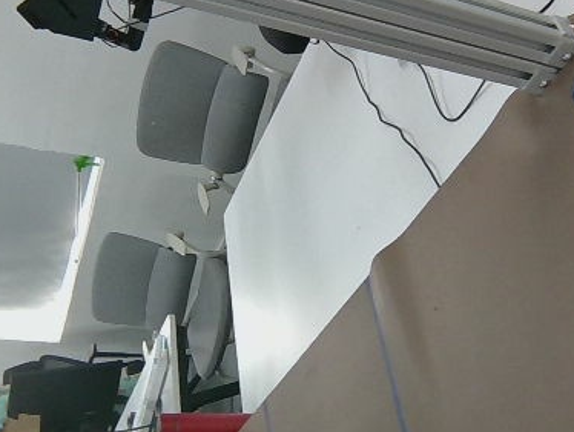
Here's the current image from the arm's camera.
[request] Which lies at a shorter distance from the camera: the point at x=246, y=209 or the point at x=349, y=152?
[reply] the point at x=349, y=152
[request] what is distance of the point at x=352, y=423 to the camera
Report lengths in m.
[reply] approx. 0.92 meters
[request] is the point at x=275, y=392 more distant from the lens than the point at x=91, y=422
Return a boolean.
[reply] false
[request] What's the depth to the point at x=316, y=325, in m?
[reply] approx. 1.29 meters
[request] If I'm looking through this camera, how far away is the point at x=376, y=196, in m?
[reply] approx. 1.14 meters
